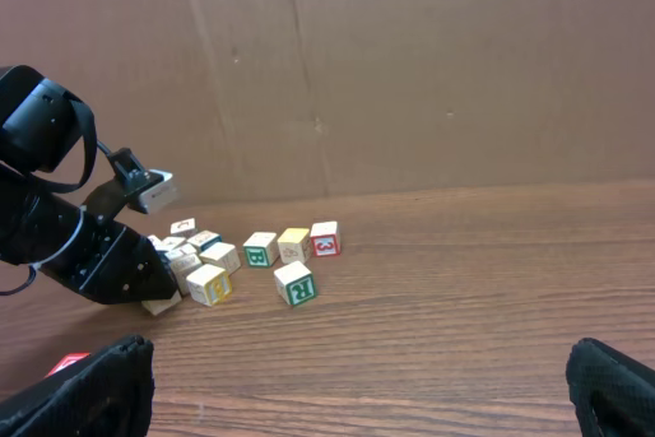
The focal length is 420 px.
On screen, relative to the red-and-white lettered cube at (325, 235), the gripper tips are lower.
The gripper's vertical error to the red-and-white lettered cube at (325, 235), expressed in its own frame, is 15.9 cm down.
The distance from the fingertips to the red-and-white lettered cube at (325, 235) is 39.0 cm.
